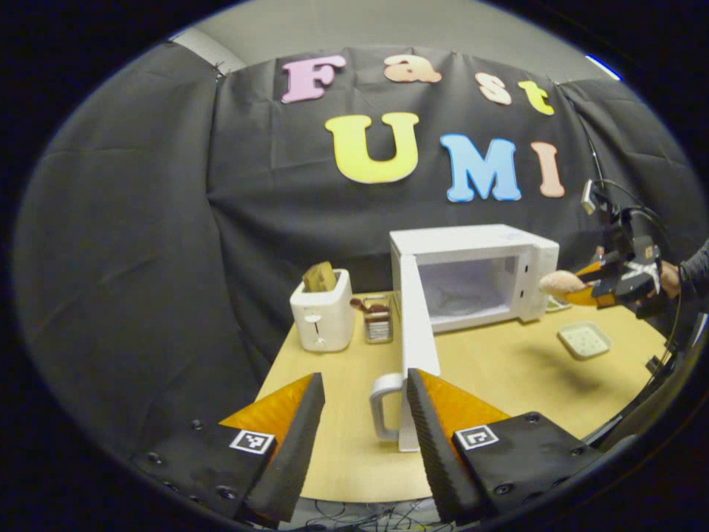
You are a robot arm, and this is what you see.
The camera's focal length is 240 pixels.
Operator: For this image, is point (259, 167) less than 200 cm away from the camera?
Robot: Yes.
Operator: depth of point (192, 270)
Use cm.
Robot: It's roughly 65.1 cm from the lens.
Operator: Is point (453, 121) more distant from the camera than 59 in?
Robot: No.
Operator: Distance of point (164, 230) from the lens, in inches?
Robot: I'd estimate 21.3 in.
